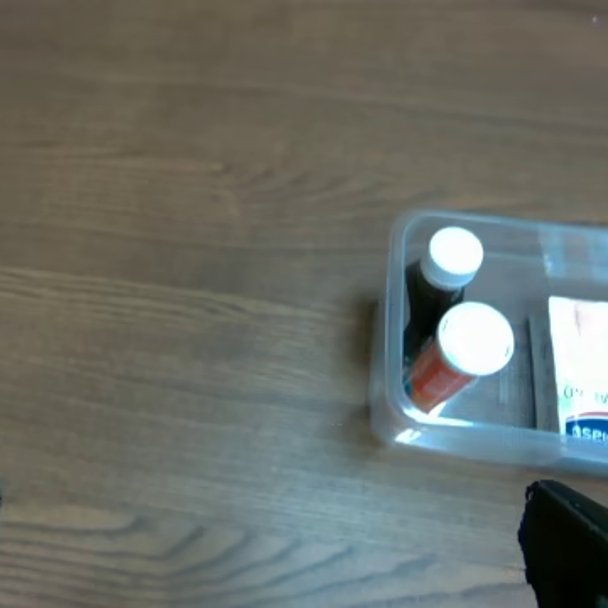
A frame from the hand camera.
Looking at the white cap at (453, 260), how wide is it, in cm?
2.7 cm
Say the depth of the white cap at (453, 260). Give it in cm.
Depth: 29.4 cm.
